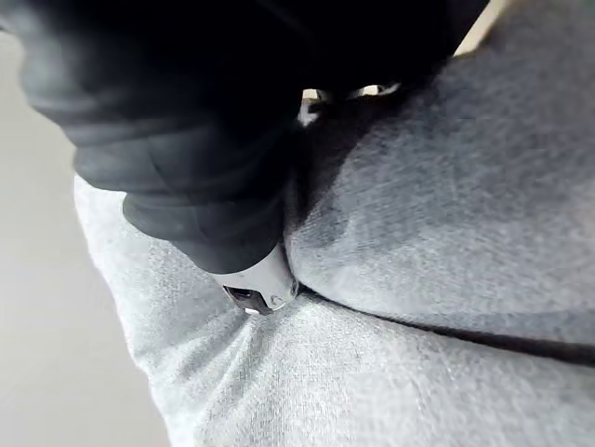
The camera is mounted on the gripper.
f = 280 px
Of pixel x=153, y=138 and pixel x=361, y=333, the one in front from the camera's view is pixel x=153, y=138.
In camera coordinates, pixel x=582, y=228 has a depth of 38 millimetres.
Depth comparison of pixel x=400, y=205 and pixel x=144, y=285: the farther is pixel x=144, y=285.
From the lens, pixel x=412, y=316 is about 63 millimetres away.
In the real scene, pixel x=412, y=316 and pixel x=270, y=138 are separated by 49 millimetres, point to point.
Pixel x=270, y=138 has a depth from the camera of 50 millimetres.
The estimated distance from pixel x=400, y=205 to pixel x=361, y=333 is 35 millimetres.
